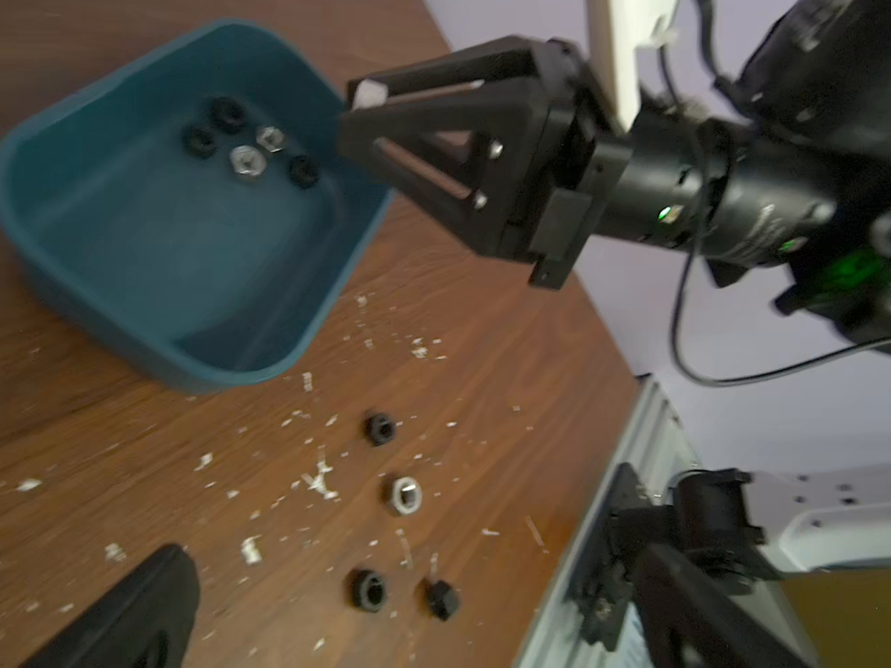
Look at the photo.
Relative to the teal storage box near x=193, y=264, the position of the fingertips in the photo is lower.
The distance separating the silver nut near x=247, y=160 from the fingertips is 12.8 inches.
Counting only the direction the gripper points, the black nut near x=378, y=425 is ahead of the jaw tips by 8.1 inches.
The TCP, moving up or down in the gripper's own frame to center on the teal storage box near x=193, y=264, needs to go 1.3 inches down.
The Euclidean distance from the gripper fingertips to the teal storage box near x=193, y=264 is 10.3 inches.
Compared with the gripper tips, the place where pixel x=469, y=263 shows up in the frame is higher.
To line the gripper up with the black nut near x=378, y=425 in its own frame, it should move 0.9 inches left and 5.9 inches down.
